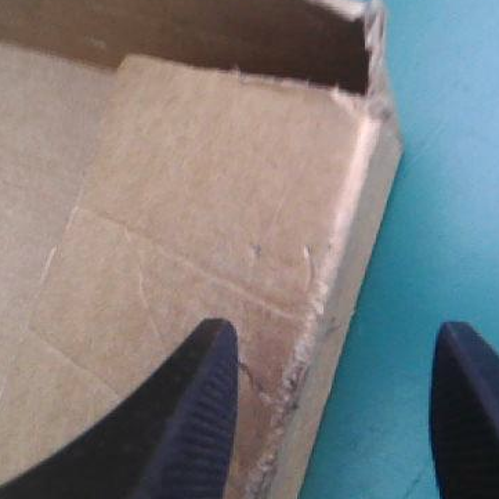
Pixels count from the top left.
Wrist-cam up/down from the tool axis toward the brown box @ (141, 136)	Up.
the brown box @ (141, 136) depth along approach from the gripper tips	0.080 metres.
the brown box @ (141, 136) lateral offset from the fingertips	Left by 0.053 metres.
